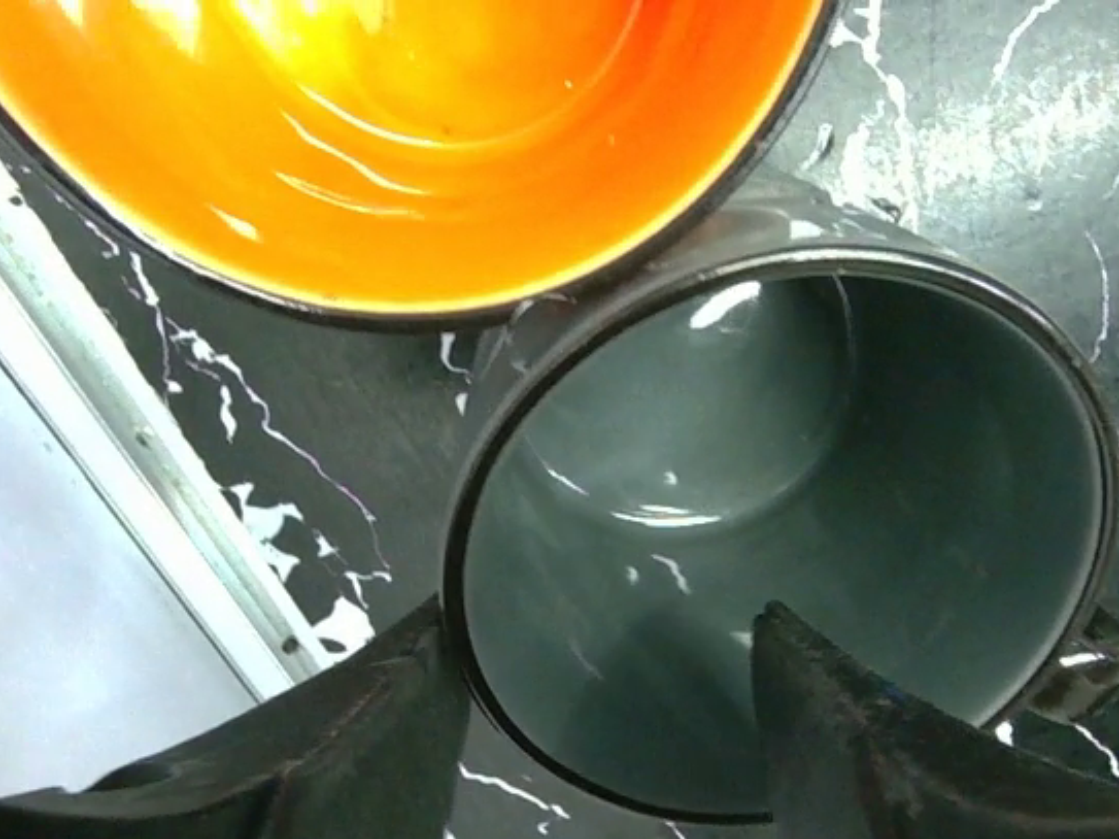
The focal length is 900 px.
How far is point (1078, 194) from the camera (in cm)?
18.6
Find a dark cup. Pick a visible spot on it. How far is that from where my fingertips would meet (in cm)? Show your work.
Where the fingertips would meet: pixel (608, 609), depth ~ 14.9 cm
Dark cup: pixel (922, 473), depth ~ 15.8 cm
Forward = object depth - fingertip depth = 15.8 - 14.9 = 0.9 cm
Right of the fingertips ~ 5.6 cm
Down from the fingertips ~ -2.3 cm
Total distance = sqrt(forward**2 + right**2 + down**2) = sqrt(0.9**2 + 5.6**2 + (-2.3)**2) = 6.1 cm
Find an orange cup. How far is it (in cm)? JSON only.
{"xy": [386, 124], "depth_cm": 15.6}
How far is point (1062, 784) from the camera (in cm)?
7.3
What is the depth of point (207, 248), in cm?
9.1
